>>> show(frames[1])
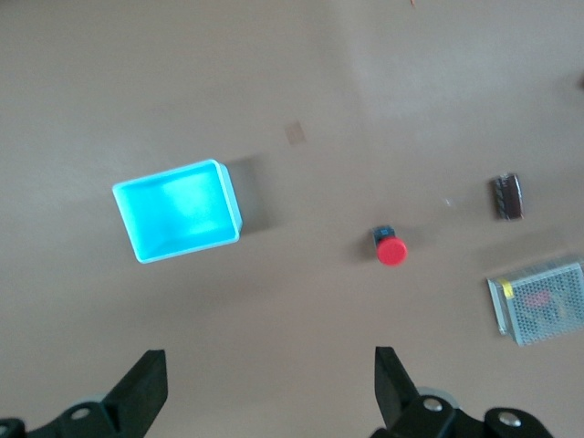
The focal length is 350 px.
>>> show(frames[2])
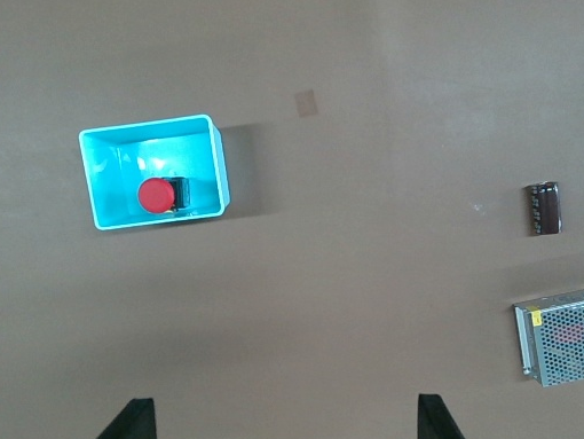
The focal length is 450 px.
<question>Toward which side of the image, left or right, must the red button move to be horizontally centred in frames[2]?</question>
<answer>right</answer>
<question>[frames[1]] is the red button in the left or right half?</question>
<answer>right</answer>
